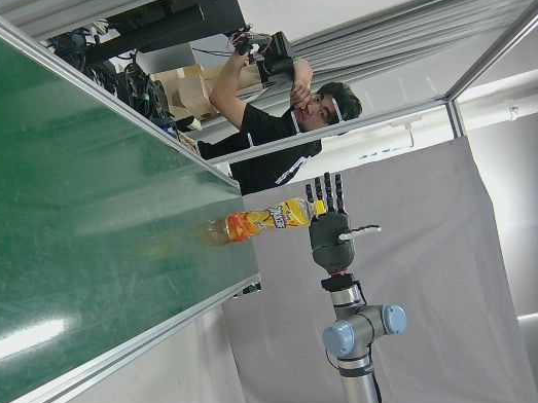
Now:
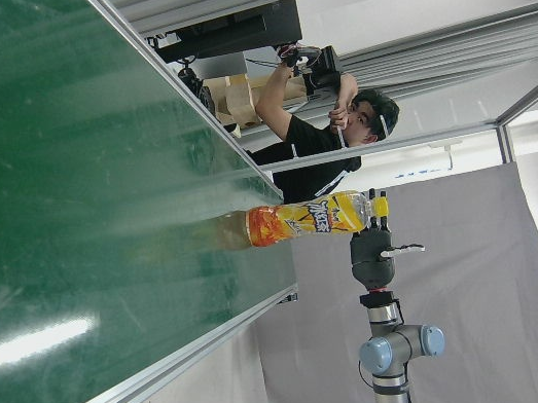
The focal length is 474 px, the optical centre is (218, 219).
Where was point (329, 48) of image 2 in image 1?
[279, 34]
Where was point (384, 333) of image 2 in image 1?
[347, 316]
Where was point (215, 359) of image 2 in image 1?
[179, 356]
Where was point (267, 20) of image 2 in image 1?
[205, 9]
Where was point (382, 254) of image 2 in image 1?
[340, 237]
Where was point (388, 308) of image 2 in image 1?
[350, 291]
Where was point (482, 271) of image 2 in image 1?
[441, 246]
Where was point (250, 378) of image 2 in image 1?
[221, 371]
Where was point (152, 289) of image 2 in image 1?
[48, 302]
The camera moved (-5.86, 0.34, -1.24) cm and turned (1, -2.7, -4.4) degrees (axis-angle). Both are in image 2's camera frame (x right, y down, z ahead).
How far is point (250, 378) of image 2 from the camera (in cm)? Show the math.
Match in image 1: (221, 371)
Lens distortion: small
With the camera's turn undone = (221, 371) rotated by (-1, 2.7, 4.4) degrees = (231, 381)
Disparity in x = 231 - 250 = -19 px
Pixels from centre = 231 - 218 = 13 px
Depth = (focal length * move right - pixels from centre * move ahead) / disparity = (474 * (-5.86) - 13 * (-1.24)) / (-19) = (-2777.64 - (-16.12)) / (-19) = -2761.52 / (-19) = 145.3 cm
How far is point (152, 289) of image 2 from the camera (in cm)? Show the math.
Match in image 1: (48, 302)
Lens distortion: small
With the camera's turn undone = (48, 302) rotated by (-1, 2.7, 4.4) degrees = (66, 297)
Disparity in x = 66 - 152 = -86 px
Pixels from centre = 66 - 218 = -152 px
Depth = (focal length * move right - pixels from centre * move ahead) / disparity = (474 * (-5.86) - (-152) * (-1.24)) / (-86) = (-2777.64 - 188.48) / (-86) = -2966.12 / (-86) = 34.5 cm
